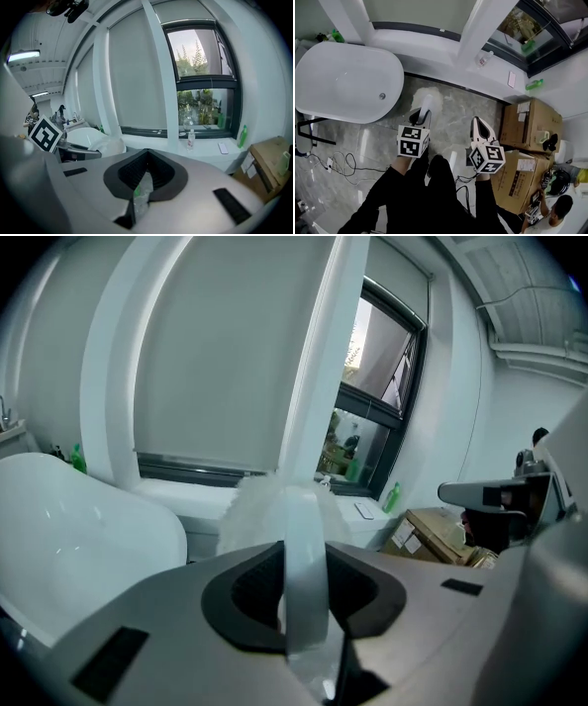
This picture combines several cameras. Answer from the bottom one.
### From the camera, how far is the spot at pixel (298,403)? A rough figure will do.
approximately 59 cm

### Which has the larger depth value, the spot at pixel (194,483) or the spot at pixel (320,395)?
the spot at pixel (194,483)

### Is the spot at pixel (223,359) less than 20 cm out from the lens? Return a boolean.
false

